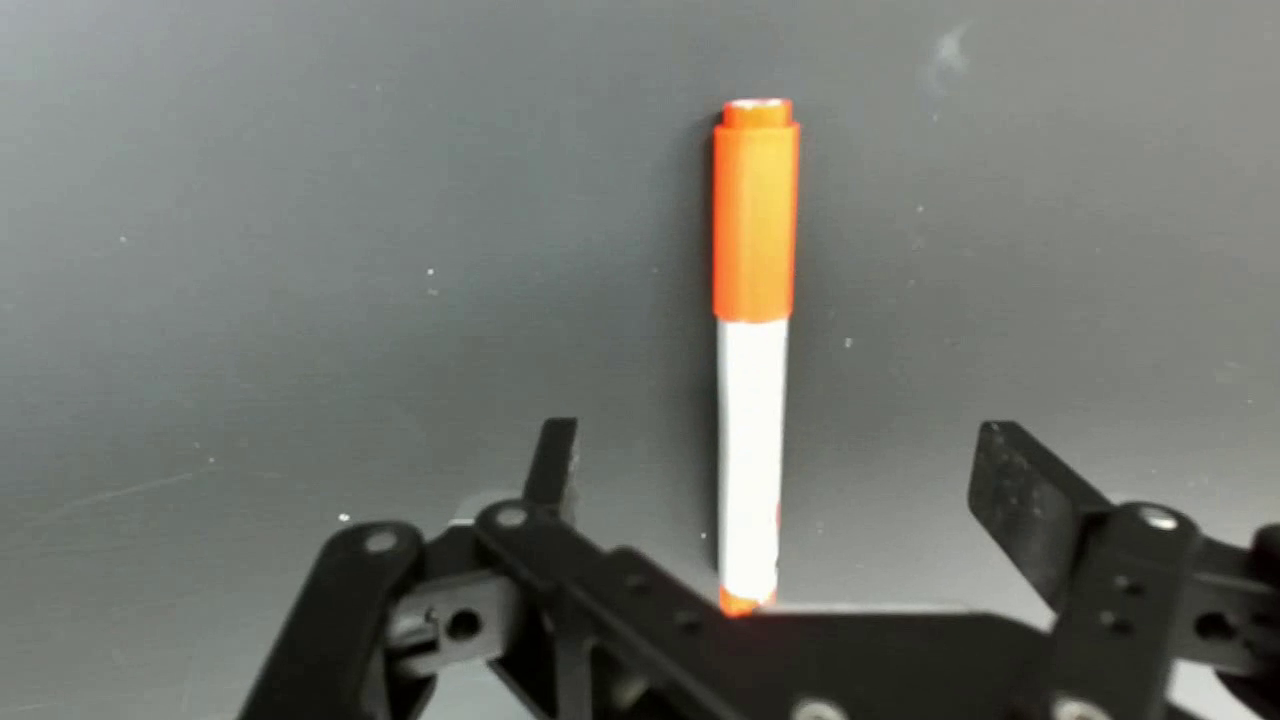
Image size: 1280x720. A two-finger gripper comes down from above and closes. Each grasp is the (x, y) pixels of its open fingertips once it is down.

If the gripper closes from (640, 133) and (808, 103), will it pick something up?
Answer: No

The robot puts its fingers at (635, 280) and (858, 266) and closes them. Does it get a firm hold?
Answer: Yes

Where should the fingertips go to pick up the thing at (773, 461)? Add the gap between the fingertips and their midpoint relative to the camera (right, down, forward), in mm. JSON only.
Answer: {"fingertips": [[671, 387], [820, 373]], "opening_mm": 39, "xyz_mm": [27, 4, 192]}

